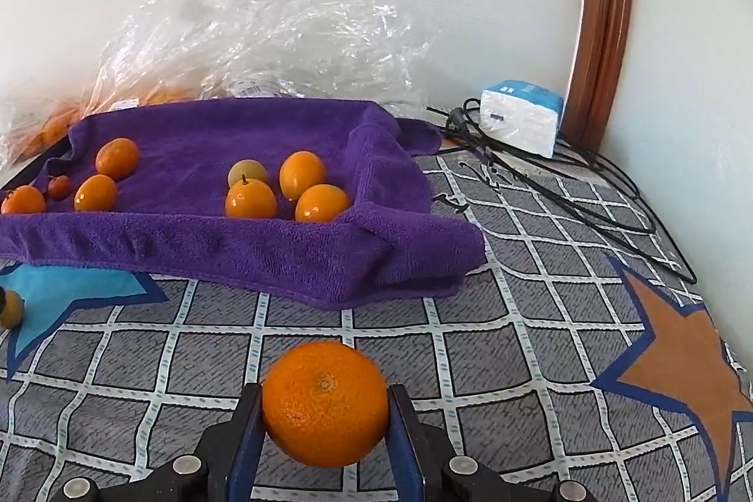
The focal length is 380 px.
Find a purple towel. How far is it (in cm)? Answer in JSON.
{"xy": [386, 248], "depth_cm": 17.2}
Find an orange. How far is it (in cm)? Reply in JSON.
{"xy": [325, 399], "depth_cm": 10.0}
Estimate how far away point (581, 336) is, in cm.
16.7
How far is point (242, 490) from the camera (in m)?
0.08
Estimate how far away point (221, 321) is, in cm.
18.2
